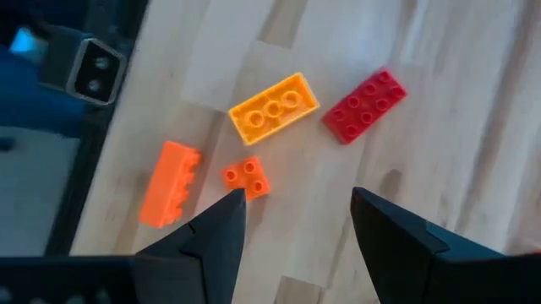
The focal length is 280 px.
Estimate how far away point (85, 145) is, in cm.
23.5
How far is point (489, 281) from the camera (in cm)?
4.5
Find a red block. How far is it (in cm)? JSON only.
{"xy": [380, 92], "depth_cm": 21.7}
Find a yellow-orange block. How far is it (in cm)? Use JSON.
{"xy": [286, 101], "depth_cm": 21.8}
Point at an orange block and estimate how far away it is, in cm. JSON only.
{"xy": [166, 195], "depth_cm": 20.3}
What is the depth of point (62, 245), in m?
0.234
